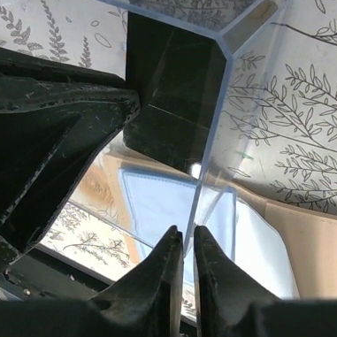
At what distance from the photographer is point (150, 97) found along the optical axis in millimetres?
168

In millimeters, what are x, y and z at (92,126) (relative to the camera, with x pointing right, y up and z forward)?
(-28, 16, 147)

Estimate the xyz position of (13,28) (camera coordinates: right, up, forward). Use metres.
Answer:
(-0.083, 0.075, 0.214)

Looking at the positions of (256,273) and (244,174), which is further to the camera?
(256,273)

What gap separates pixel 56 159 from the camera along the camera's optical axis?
14.4 cm

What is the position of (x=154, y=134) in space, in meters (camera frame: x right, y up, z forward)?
(-0.006, 0.016, 0.178)

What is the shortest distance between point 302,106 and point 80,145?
91 millimetres

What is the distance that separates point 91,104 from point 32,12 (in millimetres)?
94

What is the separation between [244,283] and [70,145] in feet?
0.285

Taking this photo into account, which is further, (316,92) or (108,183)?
(108,183)

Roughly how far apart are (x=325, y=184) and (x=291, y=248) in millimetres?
46

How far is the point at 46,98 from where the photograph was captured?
0.119m

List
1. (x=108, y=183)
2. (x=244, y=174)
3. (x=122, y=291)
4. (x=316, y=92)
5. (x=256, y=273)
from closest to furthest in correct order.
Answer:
(x=122, y=291), (x=316, y=92), (x=244, y=174), (x=256, y=273), (x=108, y=183)

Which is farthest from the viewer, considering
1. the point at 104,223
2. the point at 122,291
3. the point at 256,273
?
the point at 104,223

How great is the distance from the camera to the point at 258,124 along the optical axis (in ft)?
0.565

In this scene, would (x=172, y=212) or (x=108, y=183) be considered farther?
(x=108, y=183)

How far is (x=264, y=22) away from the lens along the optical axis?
0.137 metres

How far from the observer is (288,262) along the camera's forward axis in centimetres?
19.7

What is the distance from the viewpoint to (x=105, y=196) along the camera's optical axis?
0.874ft

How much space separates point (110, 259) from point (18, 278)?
0.189 metres

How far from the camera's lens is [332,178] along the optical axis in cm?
16.8

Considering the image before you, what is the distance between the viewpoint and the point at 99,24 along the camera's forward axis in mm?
184

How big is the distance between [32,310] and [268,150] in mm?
156
